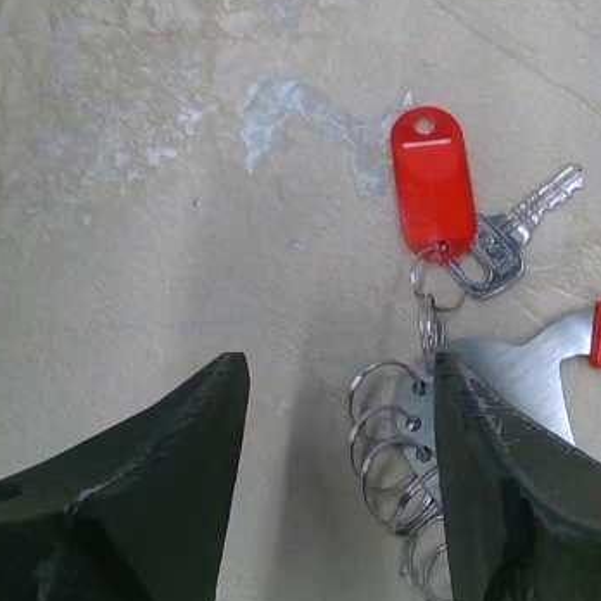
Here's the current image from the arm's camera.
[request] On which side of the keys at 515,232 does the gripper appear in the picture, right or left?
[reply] left
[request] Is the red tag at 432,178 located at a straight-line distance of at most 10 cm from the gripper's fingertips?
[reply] yes
